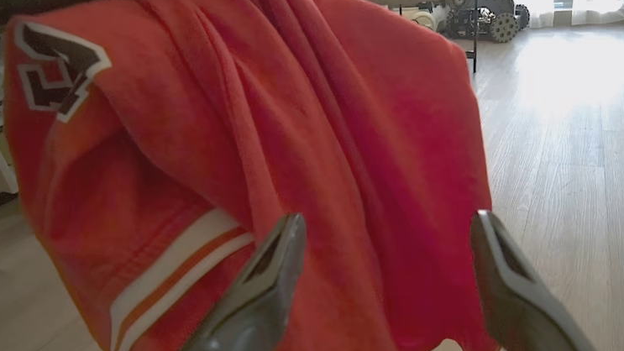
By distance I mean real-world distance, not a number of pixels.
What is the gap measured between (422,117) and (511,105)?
170.3 cm

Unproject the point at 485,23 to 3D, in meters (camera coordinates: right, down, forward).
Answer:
(1.298, -1.148, 2.936)

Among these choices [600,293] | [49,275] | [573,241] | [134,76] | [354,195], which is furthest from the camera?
[49,275]

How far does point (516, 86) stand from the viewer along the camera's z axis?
1862 millimetres

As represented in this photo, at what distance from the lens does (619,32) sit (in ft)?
8.471

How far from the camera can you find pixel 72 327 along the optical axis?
94.6 cm

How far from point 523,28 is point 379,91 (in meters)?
3.566

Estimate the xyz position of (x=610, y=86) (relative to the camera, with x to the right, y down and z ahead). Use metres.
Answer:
(1.339, -0.402, 1.678)

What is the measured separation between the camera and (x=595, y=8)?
2.952 metres

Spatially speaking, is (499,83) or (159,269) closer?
(159,269)

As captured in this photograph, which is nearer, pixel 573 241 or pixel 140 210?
pixel 140 210

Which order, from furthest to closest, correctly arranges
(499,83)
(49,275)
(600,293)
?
(499,83) > (49,275) > (600,293)

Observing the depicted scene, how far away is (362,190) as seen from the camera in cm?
15.6

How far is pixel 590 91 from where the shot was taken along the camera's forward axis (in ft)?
5.373

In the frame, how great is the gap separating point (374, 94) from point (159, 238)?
90 millimetres

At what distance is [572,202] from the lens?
97.2 centimetres

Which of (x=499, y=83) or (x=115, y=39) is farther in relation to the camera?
(x=499, y=83)

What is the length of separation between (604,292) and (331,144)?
0.809m

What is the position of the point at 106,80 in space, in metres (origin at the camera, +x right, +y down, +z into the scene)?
(-0.057, -0.027, 0.126)

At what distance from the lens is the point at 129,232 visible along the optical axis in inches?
5.61

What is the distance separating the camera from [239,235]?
14.1 centimetres

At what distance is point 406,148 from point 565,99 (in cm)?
181.2

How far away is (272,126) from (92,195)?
59 mm
